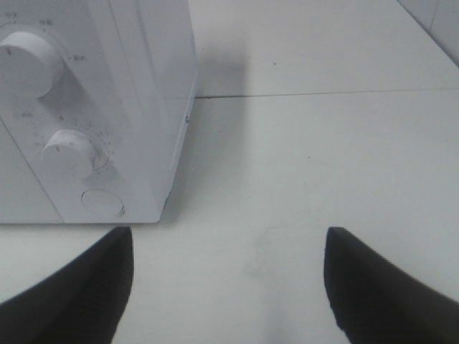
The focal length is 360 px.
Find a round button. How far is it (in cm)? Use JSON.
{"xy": [31, 62], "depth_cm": 21.1}
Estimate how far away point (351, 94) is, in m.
0.512
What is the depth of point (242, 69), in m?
0.591
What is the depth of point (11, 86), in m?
0.222
